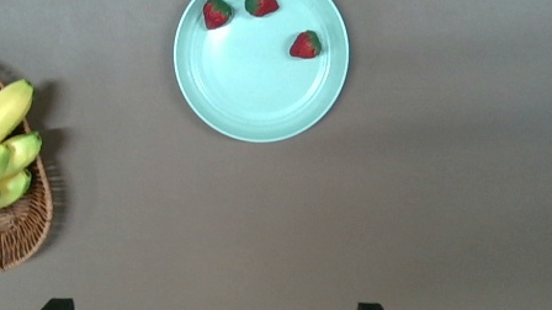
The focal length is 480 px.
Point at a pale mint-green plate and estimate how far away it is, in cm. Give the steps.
Pixel: (260, 95)
Edges: (174, 54), (348, 54)
Apparent span = 348 - 174 = 174 px
Actual span ~ 19.8 cm
Depth = focal length * actual span / apparent span = 480 * 19.8 / 174 = 54.6 cm
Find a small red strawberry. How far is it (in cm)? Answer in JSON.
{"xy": [216, 10], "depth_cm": 52.3}
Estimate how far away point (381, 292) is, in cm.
64.5
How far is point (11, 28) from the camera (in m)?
0.56
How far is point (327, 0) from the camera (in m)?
0.53
